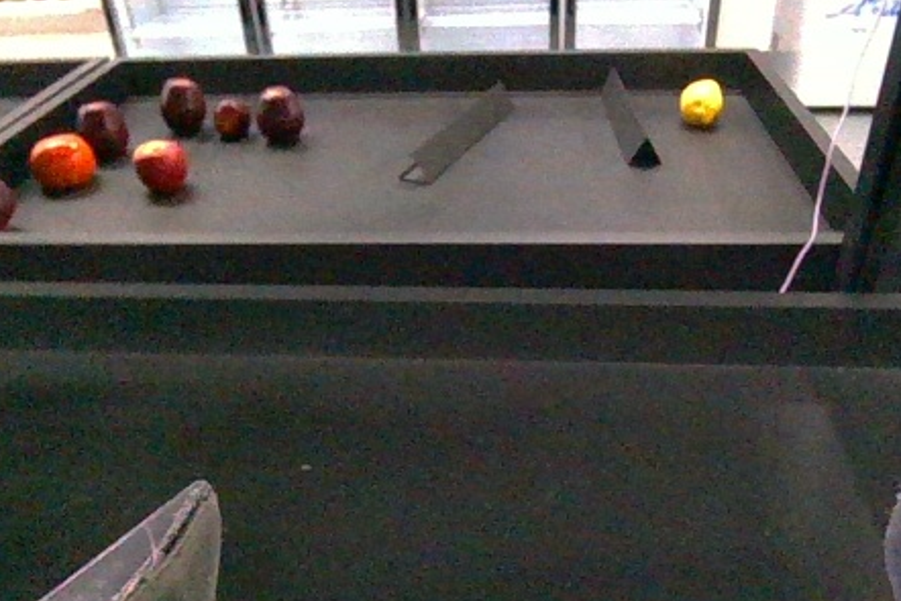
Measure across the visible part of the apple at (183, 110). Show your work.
True span ~ 9.4 cm
Edge pixels: (183, 78), (183, 135)
Apparent span = 135 - 78 = 57 px
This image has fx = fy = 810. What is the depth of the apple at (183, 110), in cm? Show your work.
Distance from the camera = focal length * true span / apparent span = 810 * 9.4 / 57 = 133.6 cm
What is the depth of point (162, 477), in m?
0.683
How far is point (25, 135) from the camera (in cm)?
121.7
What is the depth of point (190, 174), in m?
1.219
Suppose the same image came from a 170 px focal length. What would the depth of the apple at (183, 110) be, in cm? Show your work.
Distance from the camera = focal length * true span / apparent span = 170 * 9.4 / 57 = 28.0 cm
